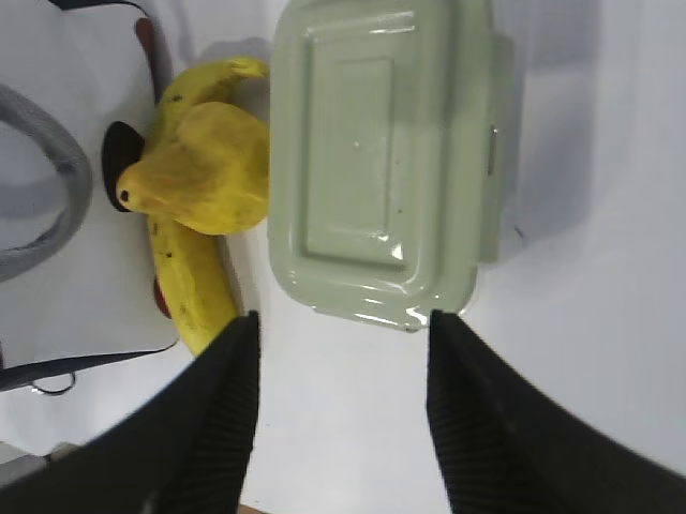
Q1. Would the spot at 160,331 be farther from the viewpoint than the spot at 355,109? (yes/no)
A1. yes

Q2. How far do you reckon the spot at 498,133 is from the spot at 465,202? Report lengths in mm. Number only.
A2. 31

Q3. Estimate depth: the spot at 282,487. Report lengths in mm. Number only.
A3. 337

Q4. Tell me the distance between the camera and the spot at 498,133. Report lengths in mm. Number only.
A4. 203

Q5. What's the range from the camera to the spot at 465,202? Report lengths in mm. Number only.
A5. 198

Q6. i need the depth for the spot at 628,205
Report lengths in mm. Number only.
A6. 219

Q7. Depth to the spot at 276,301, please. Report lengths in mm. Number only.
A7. 328

